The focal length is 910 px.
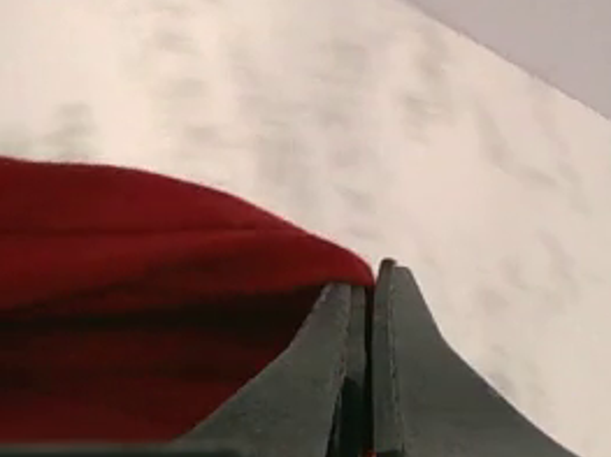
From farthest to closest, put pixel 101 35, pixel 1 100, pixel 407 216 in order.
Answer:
pixel 407 216
pixel 101 35
pixel 1 100

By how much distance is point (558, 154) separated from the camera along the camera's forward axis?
0.93 metres

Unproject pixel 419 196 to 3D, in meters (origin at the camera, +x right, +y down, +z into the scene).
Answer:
(0.099, -0.029, 0.782)

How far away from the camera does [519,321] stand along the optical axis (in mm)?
827

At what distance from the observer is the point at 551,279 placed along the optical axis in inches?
34.24

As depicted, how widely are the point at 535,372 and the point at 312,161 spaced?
0.30m

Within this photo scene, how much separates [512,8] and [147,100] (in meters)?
0.37

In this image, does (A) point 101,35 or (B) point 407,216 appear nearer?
(A) point 101,35

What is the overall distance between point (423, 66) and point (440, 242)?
16.7 cm

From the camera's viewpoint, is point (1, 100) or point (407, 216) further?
point (407, 216)

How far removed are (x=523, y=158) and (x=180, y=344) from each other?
0.76m

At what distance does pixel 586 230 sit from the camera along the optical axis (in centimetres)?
92.7

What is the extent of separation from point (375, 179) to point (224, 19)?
17.9cm

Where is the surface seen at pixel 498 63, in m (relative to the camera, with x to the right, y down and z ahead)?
(0.194, -0.166, 0.899)

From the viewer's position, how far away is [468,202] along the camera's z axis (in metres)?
0.82

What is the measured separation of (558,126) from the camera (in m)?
0.94

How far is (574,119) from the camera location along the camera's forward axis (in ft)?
3.16

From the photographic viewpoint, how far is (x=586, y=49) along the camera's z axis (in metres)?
0.88

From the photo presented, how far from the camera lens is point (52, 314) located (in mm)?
171

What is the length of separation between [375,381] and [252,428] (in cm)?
1.9

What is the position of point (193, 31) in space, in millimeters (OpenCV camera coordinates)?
(-81, -146, 670)

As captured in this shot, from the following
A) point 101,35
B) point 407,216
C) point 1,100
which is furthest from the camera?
point 407,216
